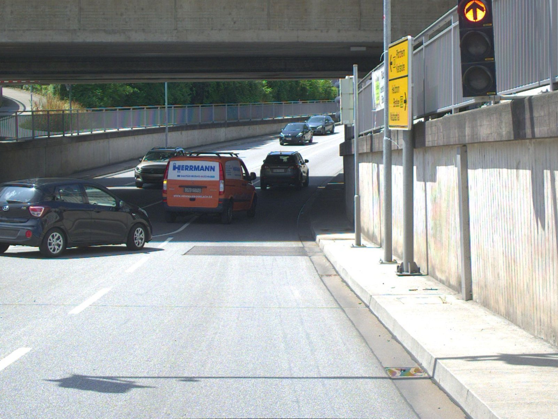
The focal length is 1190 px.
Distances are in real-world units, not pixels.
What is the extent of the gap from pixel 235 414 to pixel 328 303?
7.37 metres

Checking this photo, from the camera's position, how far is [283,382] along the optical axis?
9248 millimetres

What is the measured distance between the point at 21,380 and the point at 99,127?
5397 centimetres

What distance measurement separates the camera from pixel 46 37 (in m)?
30.9

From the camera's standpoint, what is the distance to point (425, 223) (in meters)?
18.4

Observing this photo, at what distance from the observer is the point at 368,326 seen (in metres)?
12.9

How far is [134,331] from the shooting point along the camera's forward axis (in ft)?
40.2

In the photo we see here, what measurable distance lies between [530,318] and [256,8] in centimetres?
2186

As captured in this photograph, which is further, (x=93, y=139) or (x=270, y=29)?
(x=93, y=139)

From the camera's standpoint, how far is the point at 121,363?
10.1 m

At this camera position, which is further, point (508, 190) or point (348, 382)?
point (508, 190)

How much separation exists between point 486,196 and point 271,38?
19.6 meters

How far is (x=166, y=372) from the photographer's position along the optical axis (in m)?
9.66

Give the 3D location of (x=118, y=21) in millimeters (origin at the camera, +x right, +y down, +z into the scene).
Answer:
(-4191, -4885, 31192)

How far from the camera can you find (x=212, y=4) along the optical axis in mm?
31569

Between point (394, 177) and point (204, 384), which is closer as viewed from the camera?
point (204, 384)

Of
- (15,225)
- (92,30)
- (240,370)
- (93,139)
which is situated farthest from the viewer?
(93,139)

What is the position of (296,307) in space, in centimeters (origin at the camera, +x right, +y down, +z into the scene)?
(21, 119, 1462)

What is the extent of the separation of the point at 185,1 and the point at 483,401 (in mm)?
24929

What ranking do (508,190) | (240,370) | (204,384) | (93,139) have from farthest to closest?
(93,139) > (508,190) > (240,370) > (204,384)

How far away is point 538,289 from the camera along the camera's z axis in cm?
1074

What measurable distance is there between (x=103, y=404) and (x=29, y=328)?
14.4 feet

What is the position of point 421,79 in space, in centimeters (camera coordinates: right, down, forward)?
(192, -173, 1610)
